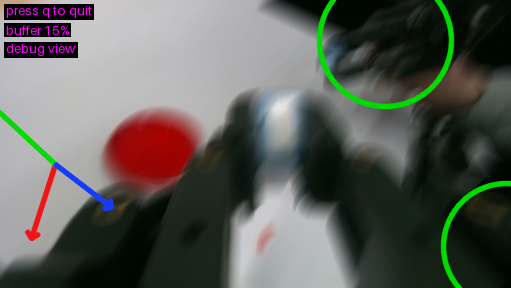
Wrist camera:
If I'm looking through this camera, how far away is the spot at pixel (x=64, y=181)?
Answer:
About 20.2 centimetres.
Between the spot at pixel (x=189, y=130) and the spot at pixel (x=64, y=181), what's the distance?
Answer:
About 10.6 centimetres.
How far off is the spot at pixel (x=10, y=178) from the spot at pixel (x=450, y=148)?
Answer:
About 100.1 centimetres.
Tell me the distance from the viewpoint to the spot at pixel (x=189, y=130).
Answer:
About 24.5 centimetres.
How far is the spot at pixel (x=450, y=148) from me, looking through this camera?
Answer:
About 80.9 centimetres.
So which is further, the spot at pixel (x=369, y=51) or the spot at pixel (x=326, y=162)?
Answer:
The spot at pixel (x=369, y=51).
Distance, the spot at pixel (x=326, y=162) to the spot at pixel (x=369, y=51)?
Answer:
About 27.2 centimetres.
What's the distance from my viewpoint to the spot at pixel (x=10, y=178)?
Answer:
About 19.4 centimetres.
